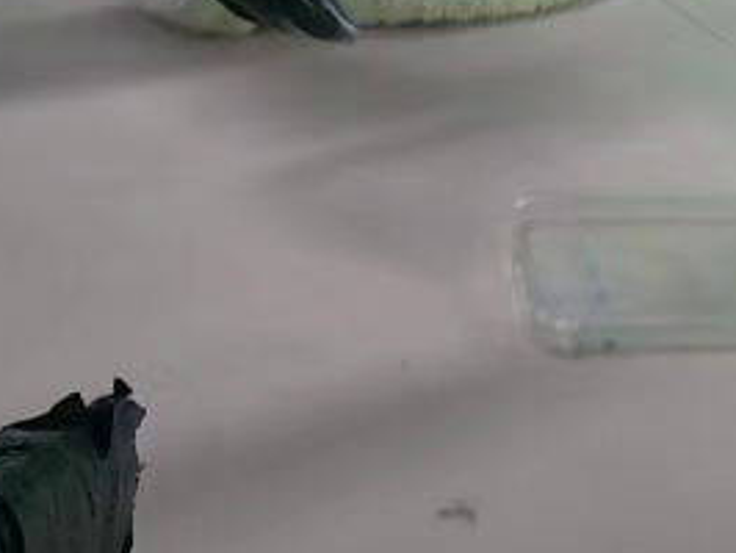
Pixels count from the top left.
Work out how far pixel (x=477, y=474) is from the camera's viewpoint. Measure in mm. 250 mm
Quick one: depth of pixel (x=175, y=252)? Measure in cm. 31.4 cm
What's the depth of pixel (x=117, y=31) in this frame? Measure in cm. 41.5 cm
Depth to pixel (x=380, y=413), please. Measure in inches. 10.5 in
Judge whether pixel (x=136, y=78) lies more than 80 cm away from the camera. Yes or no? no
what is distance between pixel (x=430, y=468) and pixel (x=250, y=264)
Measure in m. 0.090 m
